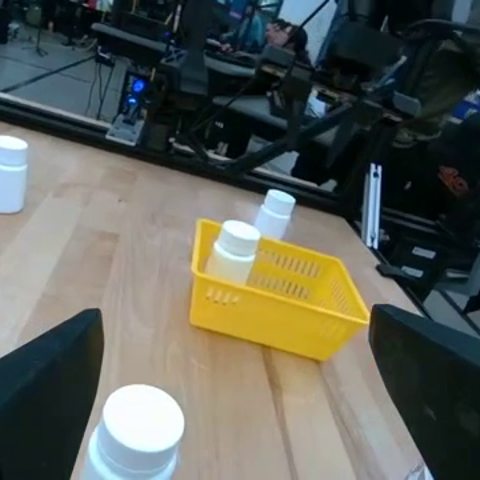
fingertip approach distance the bottle located at (132, 447) = 0.035 m
alignment offset from the gripper's centerline to the bottle located at (132, 447) = left by 0.034 m, down by 0.077 m
